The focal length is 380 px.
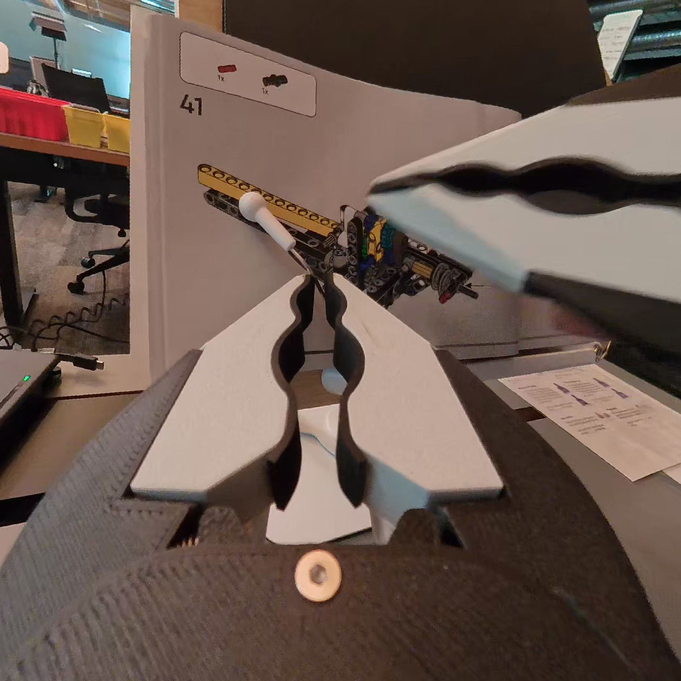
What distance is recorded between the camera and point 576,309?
0.359 feet

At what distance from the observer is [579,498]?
0.221 feet

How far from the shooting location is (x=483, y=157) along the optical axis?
0.399 ft

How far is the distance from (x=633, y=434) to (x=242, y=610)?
55.9 centimetres

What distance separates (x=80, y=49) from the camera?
4.532m

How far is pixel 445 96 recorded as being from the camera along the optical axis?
7.79 inches

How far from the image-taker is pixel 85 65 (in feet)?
14.847

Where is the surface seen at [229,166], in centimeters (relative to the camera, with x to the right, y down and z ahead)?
(-4.2, -6.7, 14.0)

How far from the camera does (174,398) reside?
81mm

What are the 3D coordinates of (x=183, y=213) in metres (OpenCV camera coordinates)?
(-0.057, -0.047, 0.133)

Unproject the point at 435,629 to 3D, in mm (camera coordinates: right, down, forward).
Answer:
(11, 34, 49)

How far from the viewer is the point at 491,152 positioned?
0.398ft

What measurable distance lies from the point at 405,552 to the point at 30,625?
4.9 cm

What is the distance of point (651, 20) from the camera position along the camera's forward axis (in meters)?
4.032

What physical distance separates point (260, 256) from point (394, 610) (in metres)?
0.123

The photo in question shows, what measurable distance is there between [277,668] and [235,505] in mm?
27

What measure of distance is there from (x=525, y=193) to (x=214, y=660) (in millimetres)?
142
